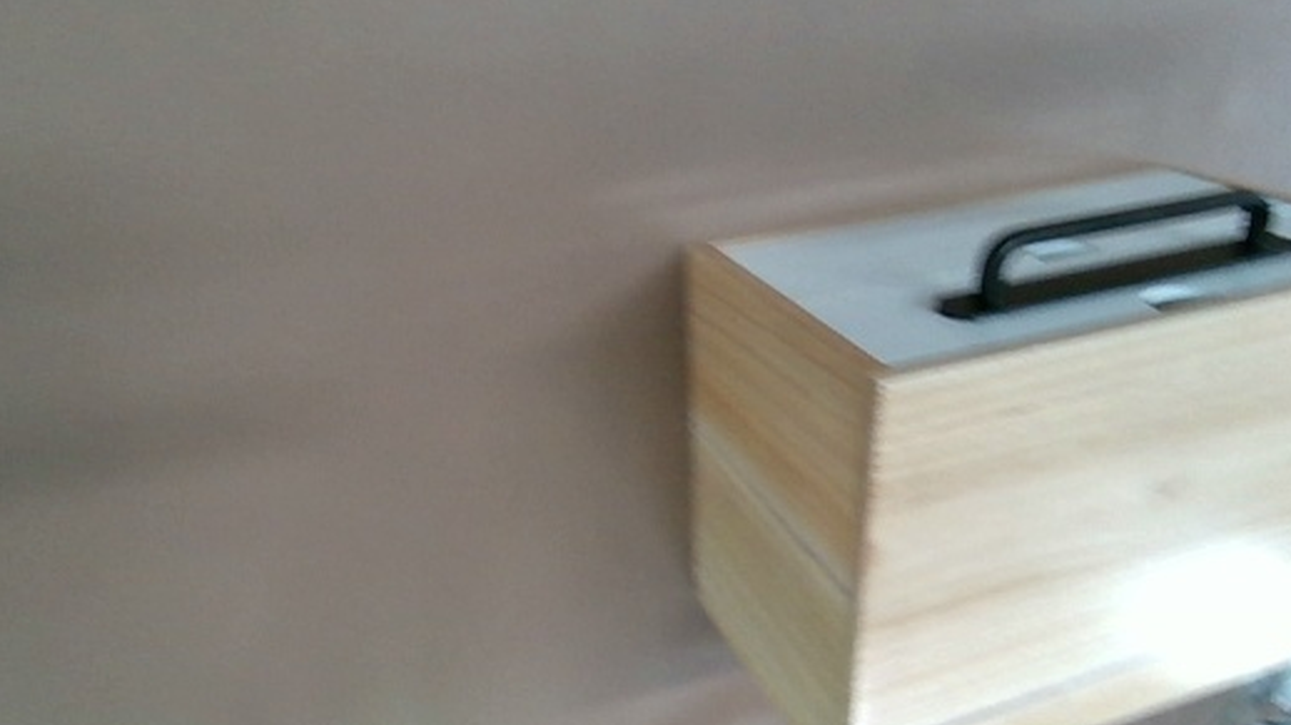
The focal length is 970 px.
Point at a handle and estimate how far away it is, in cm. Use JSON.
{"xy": [1000, 295], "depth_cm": 43.7}
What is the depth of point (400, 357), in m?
0.536
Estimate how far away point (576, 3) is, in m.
0.475
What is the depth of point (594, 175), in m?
0.520
